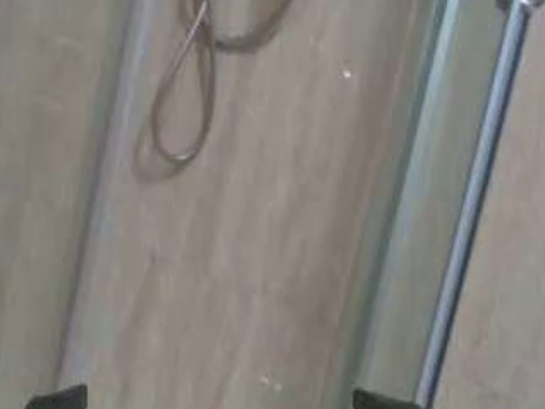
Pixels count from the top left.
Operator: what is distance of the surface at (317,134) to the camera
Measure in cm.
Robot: Approximately 107.8 centimetres.
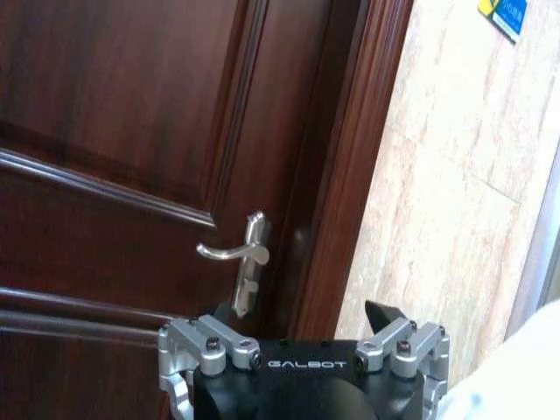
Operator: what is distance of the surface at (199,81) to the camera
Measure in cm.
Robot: Approximately 43.6 centimetres.
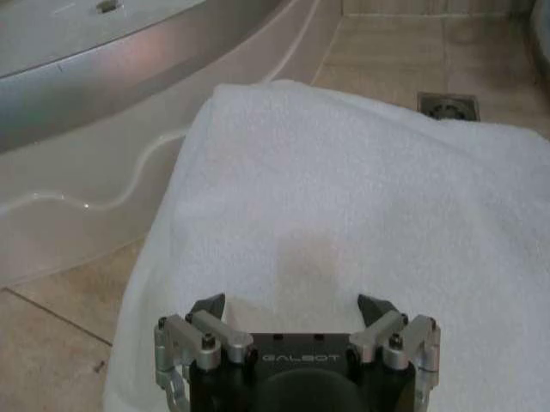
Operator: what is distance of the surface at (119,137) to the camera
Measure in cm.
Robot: Approximately 35.8 centimetres.
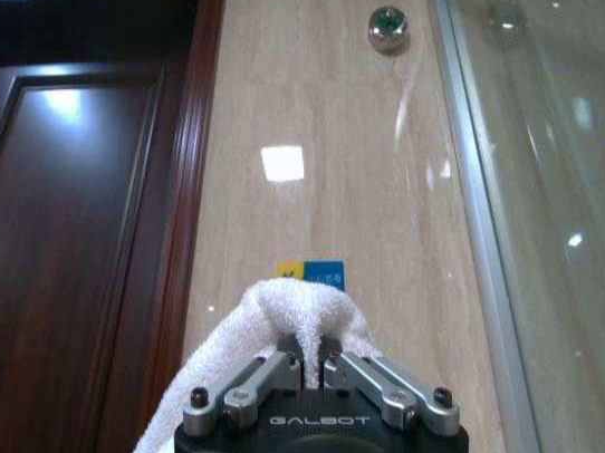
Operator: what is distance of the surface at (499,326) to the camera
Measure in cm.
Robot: Approximately 55.9 centimetres.
